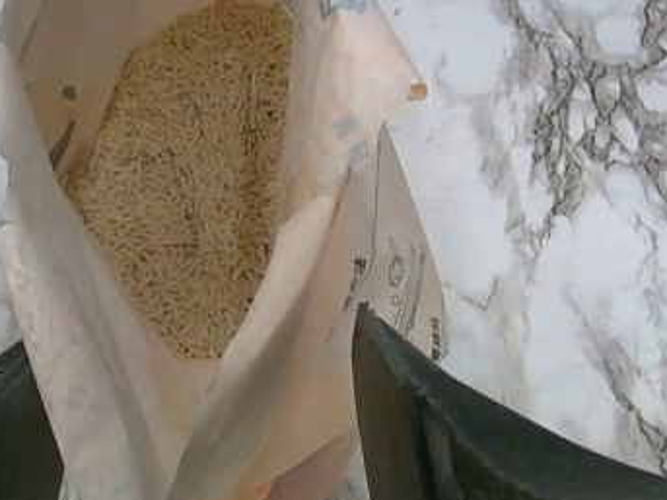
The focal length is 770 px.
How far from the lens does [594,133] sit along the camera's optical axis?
15.14 inches

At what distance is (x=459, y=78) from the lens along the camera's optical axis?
40.2 cm

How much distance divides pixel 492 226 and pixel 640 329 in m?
0.074

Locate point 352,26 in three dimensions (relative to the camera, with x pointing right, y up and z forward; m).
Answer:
(0.003, 0.042, 0.144)

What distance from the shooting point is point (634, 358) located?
0.323 meters

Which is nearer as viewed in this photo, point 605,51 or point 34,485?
point 34,485

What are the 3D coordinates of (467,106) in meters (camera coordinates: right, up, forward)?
(0.066, 0.072, 0.392)

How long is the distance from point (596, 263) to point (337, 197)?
0.239 m

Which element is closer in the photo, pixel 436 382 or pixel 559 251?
pixel 436 382

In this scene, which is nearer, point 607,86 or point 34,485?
point 34,485

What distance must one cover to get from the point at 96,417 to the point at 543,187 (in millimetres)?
292

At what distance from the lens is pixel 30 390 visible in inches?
4.37

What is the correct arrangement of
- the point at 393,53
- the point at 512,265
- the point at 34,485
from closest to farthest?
the point at 34,485 < the point at 393,53 < the point at 512,265

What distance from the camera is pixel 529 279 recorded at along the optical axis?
1.118 ft

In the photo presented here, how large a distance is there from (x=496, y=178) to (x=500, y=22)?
4.18 inches

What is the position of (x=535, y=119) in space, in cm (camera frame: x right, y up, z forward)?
(9.9, 6.4, 38.8)

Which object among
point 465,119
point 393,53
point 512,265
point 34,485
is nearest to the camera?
point 34,485

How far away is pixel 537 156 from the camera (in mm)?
376

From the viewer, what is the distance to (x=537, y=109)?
39.2 centimetres

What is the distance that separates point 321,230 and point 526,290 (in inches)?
8.71

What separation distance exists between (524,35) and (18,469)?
0.376 meters

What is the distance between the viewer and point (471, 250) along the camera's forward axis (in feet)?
1.141

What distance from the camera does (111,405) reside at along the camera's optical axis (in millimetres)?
115
